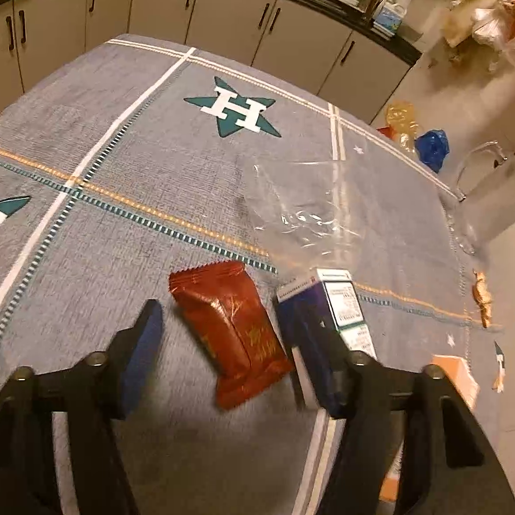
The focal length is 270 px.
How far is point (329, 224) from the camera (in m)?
0.217
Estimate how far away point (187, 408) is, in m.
0.122
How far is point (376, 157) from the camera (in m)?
0.303
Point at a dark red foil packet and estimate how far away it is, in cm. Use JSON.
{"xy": [230, 333], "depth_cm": 12.1}
